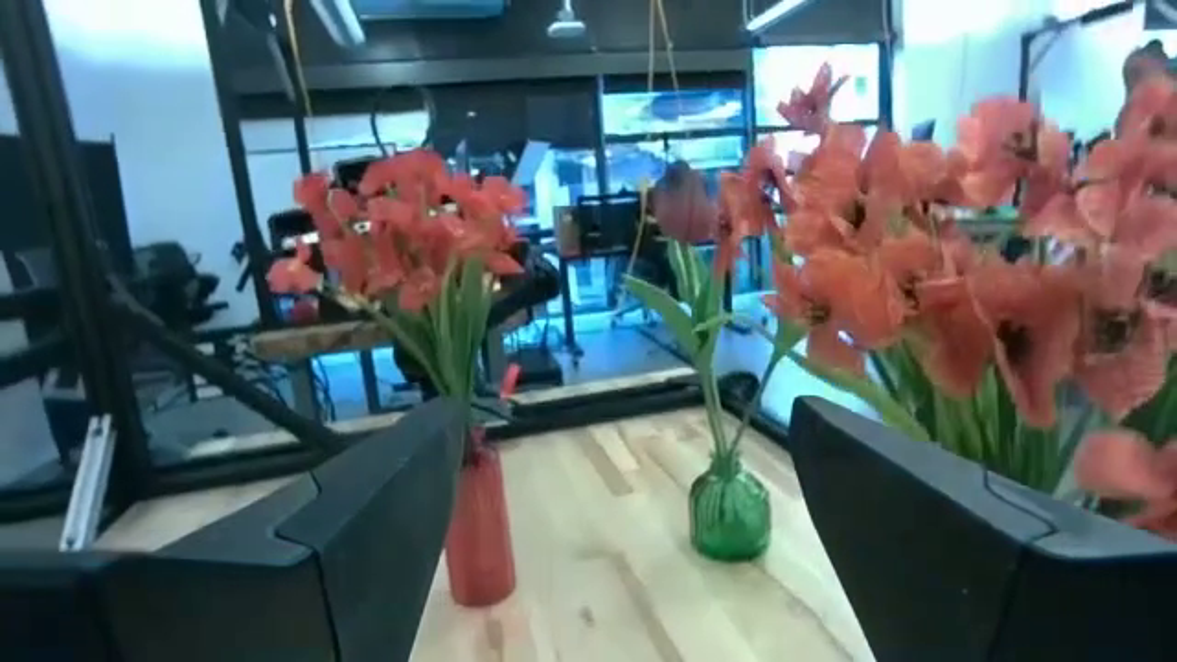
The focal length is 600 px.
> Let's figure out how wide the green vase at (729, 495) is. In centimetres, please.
The green vase at (729, 495): about 6.2 centimetres.
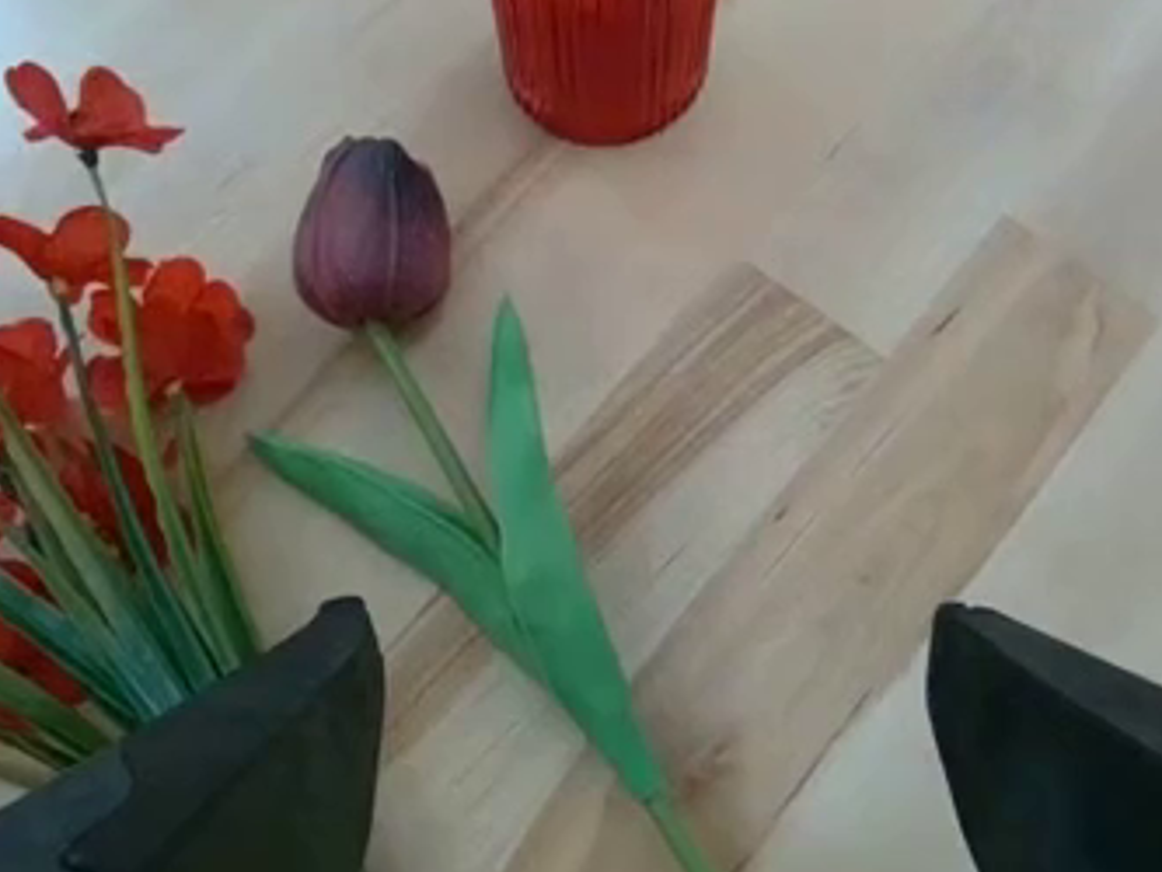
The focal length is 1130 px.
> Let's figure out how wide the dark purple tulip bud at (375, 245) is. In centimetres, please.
The dark purple tulip bud at (375, 245): about 3.3 centimetres.
